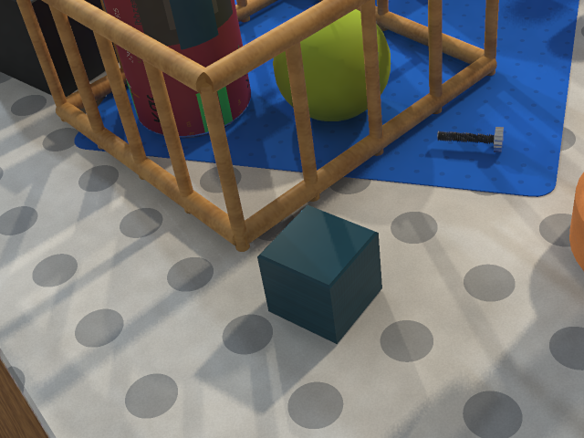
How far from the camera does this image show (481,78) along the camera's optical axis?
0.521m

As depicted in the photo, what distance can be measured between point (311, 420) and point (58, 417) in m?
0.114

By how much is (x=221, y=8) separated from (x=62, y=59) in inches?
5.47

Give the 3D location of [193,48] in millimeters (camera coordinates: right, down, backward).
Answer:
(-55, -96, -477)

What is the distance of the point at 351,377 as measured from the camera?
1.236ft

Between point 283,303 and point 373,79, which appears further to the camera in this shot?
point 373,79

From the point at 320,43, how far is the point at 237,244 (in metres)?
0.123

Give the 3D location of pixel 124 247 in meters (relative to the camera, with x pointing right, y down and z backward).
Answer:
(-0.090, 0.015, -0.457)

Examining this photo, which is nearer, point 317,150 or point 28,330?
point 28,330

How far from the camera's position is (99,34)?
1.412 ft

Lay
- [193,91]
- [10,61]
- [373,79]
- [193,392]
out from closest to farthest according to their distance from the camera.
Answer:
1. [193,392]
2. [373,79]
3. [193,91]
4. [10,61]

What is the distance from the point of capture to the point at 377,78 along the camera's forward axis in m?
0.452

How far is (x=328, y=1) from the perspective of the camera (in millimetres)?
404

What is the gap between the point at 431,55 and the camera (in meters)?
0.483

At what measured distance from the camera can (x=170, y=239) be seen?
0.457 m

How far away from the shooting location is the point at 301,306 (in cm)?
38.8

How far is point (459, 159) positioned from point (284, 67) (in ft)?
0.368
